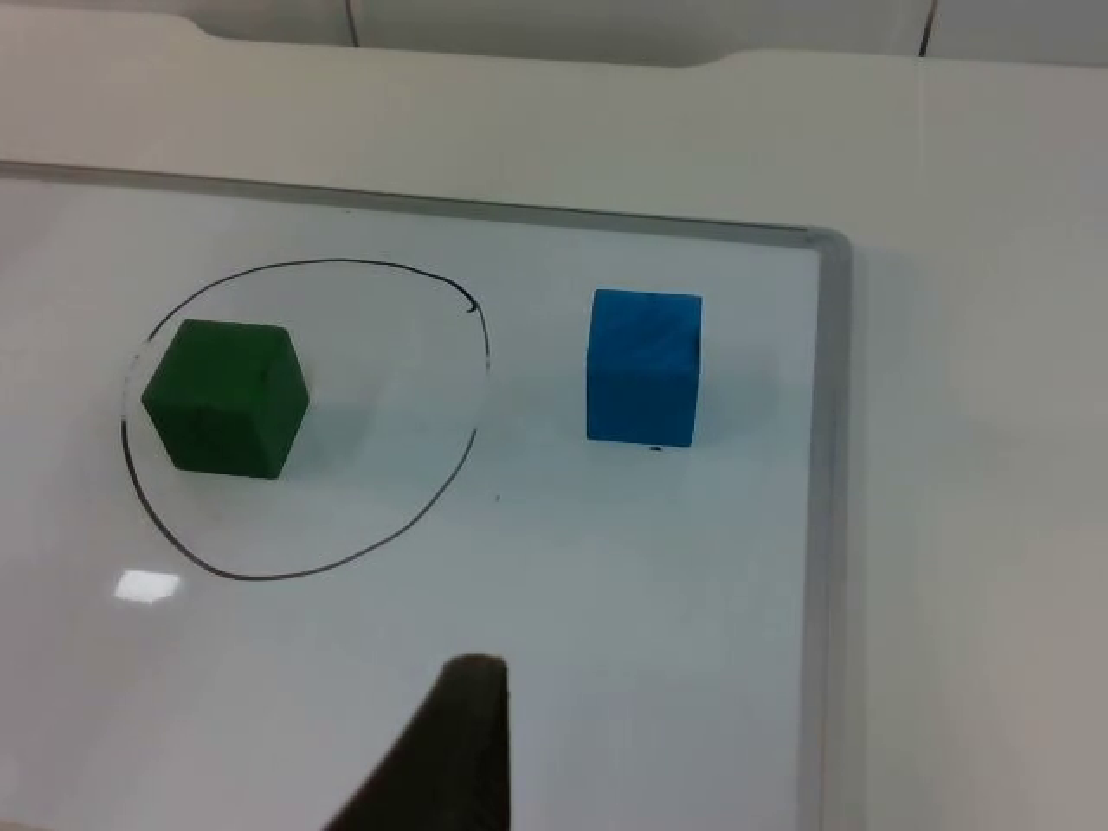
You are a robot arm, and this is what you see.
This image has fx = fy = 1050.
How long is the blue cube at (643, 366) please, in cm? I'd put the blue cube at (643, 366) at 6.9 cm.
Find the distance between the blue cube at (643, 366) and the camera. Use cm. Maybe 44.4 cm.
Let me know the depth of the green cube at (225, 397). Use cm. About 44.2 cm.
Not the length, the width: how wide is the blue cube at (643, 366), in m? Somewhere near 0.048 m.
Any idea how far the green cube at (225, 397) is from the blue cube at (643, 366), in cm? Approximately 17.5 cm.
